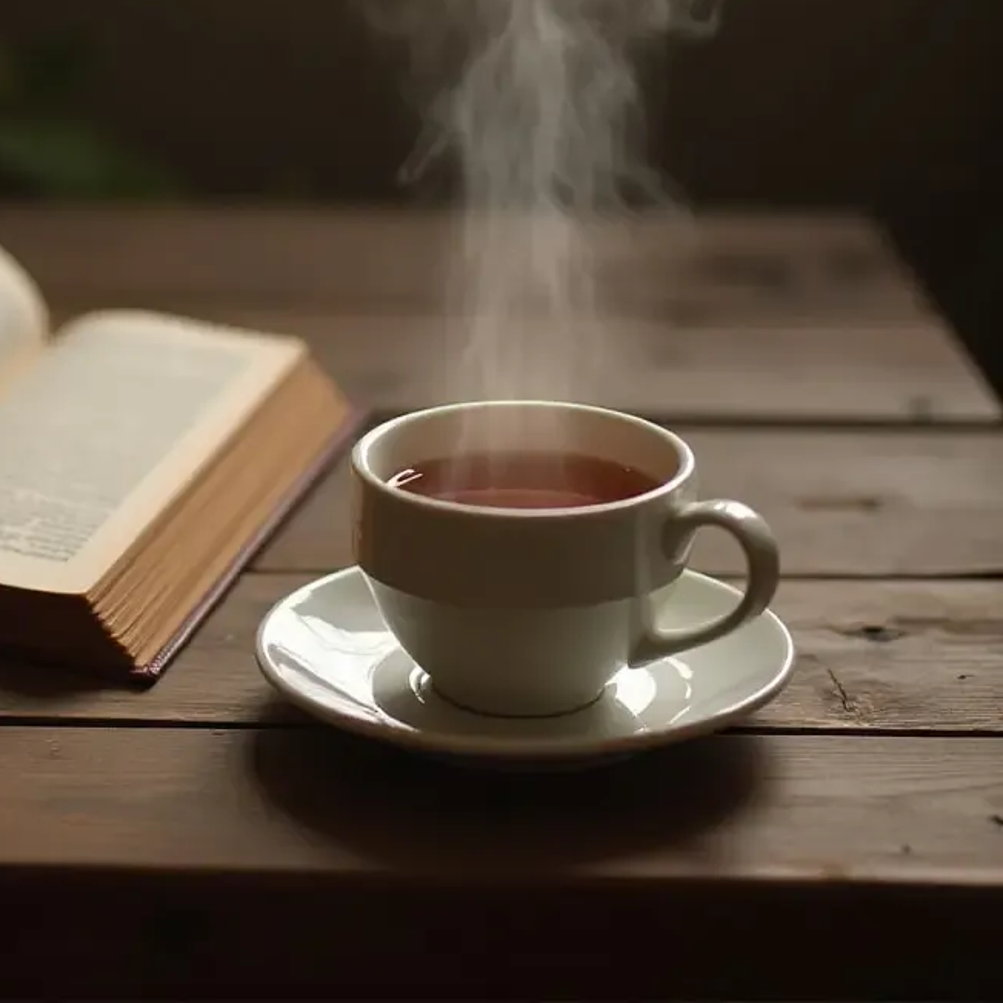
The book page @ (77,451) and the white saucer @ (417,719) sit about 194 millimeters from each other.
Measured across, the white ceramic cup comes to 82 millimeters.
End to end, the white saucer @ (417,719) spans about 139 millimeters.
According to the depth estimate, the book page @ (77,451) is 989 millimeters from the camera.
